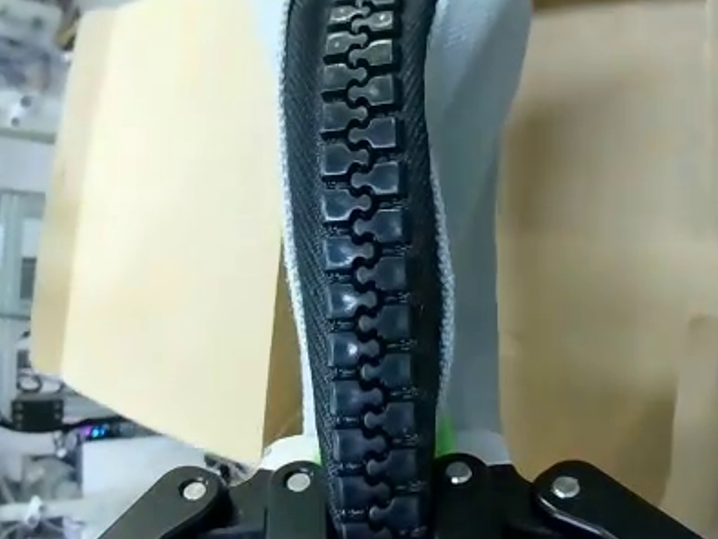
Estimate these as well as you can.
Next, the distance between the spot at (161, 357) and the spot at (489, 459). Report lengths in cm. Leave out the unit. 24.8
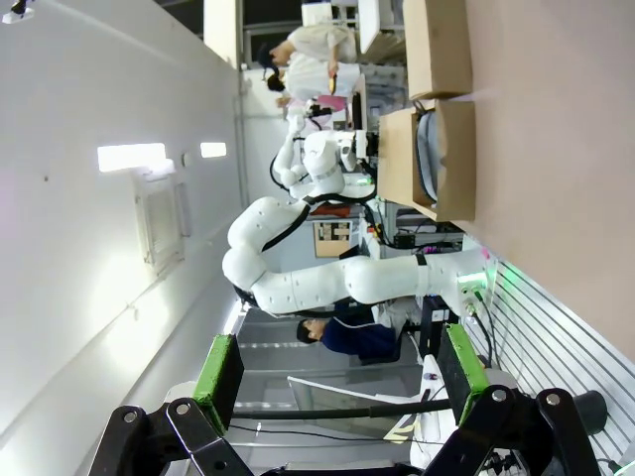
Next, the distance between the spot at (251, 13) and the spot at (354, 216). Report lengths in cm. Leave out the unit. 439.8
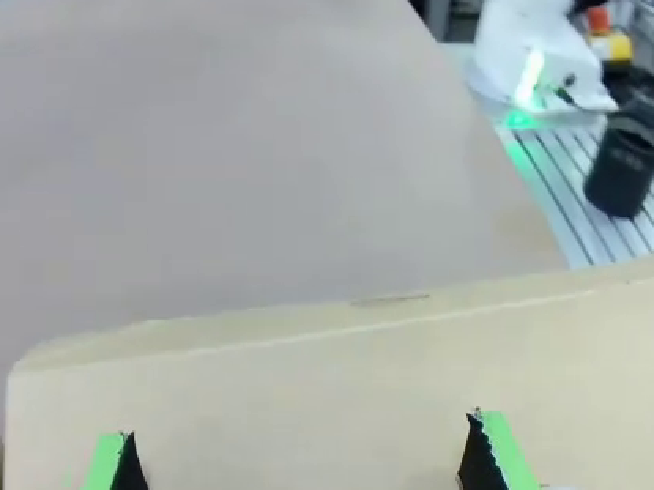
Next, the distance between the spot at (89, 51) and the spot at (101, 311). Report lengths in cm. Leave out the unit. 37.2
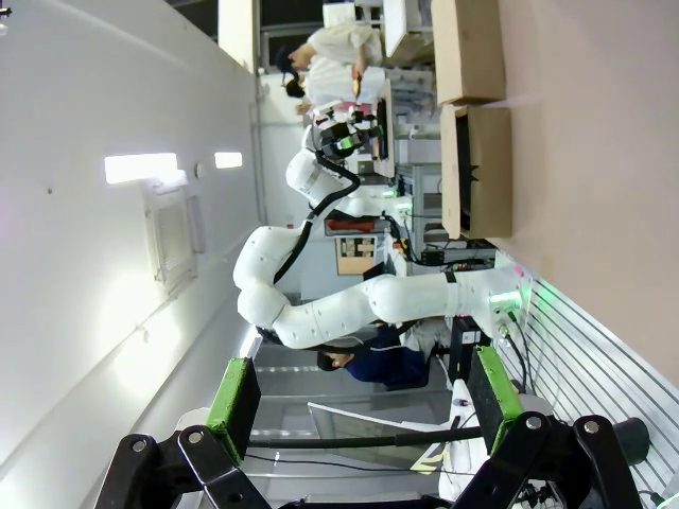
Next, the distance between the spot at (447, 214) and the spot at (181, 317). Report lengths in cm. Leave out the unit. 287.4
